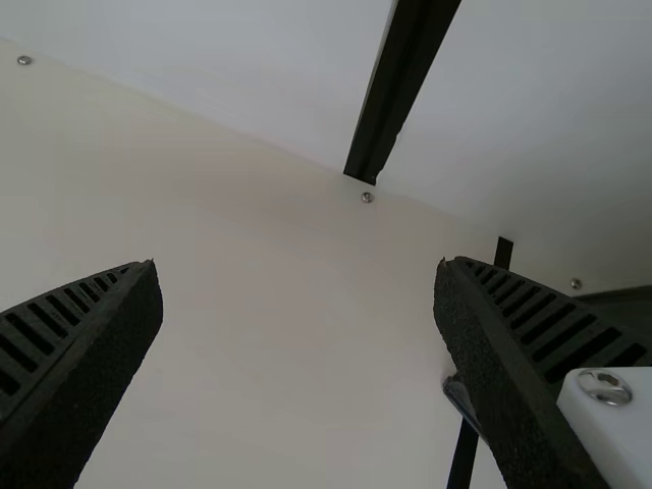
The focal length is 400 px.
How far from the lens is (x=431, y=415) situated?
372 millimetres

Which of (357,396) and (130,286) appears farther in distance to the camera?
(357,396)

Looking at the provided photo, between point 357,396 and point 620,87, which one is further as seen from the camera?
point 357,396

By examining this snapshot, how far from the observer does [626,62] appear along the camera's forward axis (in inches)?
10.03

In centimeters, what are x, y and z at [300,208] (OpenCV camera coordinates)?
(-2.9, -3.9, 44.0)

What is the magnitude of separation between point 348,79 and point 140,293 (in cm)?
29.9

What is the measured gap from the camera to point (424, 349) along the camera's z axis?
396mm

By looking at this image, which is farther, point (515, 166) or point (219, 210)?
point (219, 210)

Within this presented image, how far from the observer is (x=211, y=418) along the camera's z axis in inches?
13.61

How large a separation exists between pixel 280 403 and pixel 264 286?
11.1 cm

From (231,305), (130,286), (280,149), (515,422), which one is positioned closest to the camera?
(515,422)

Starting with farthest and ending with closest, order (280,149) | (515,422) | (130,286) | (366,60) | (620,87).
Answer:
1. (280,149)
2. (366,60)
3. (620,87)
4. (130,286)
5. (515,422)

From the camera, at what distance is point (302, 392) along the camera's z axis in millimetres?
364

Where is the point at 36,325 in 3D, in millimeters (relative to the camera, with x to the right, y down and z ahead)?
(-58, 16, 79)

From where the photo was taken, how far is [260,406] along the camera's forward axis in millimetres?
355

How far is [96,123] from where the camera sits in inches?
17.61

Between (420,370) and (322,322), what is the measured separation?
0.346 feet

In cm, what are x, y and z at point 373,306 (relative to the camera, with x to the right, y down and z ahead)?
(4.7, 6.3, 40.7)

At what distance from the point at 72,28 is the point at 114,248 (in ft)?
0.79

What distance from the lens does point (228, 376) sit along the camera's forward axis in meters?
0.36

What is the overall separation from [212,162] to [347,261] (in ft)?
0.61

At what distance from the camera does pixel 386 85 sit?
33.4 cm

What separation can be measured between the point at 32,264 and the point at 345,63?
344 millimetres
